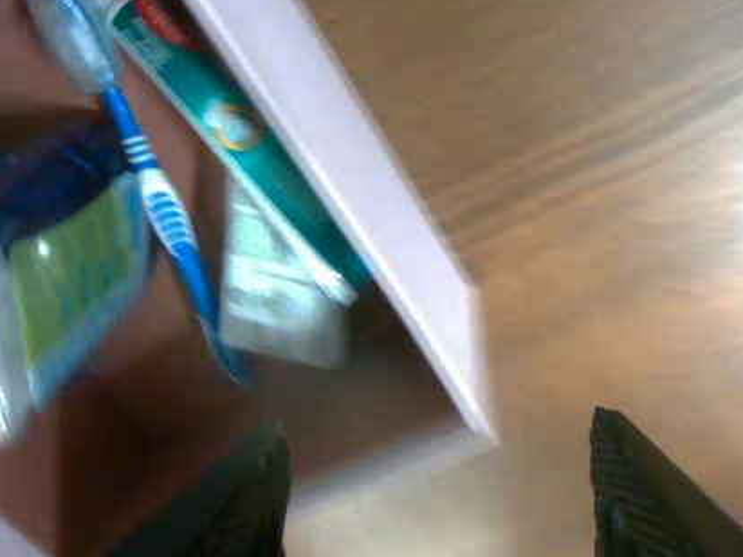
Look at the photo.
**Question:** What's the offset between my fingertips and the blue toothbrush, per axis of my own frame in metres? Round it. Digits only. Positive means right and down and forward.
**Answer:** (-0.12, -0.05, 0.14)

